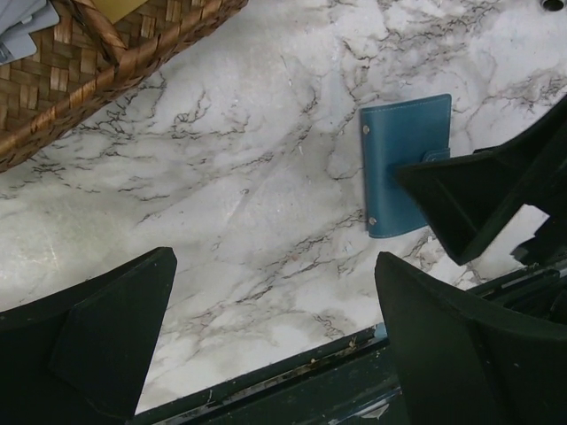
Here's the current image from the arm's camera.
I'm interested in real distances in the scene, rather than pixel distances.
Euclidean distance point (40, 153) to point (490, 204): 0.247 meters
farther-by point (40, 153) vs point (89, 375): 0.102 meters
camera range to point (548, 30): 0.330 meters
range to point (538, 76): 0.340 meters
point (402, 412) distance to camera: 0.370 meters
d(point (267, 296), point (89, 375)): 0.190 meters
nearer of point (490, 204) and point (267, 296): point (490, 204)
